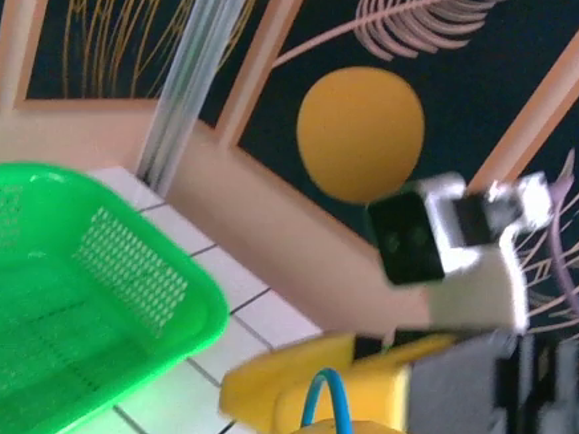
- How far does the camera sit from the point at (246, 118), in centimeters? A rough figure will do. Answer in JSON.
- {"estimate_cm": 77}
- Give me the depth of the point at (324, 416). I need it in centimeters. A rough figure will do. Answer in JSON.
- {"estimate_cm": 14}
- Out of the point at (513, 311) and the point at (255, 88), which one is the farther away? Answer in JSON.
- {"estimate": "point at (255, 88)"}
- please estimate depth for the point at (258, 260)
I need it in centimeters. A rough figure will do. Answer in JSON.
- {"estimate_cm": 81}
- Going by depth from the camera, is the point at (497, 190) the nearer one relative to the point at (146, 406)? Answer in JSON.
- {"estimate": true}
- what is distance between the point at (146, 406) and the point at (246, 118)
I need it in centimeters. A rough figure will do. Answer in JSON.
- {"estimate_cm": 43}
